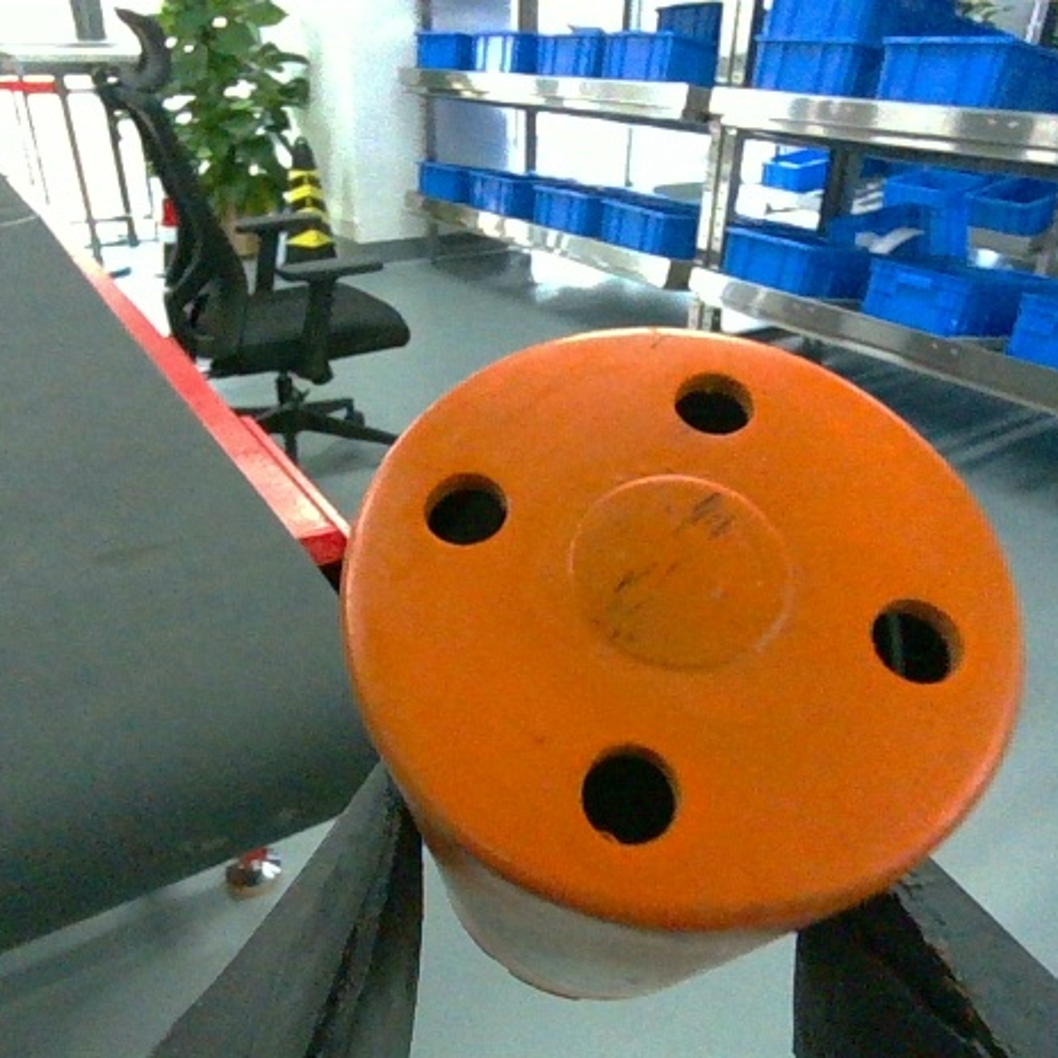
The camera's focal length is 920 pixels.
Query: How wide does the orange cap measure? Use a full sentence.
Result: The estimated width of the orange cap is 47 millimetres.
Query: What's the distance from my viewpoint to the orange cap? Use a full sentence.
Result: The depth at the orange cap is 62 millimetres.
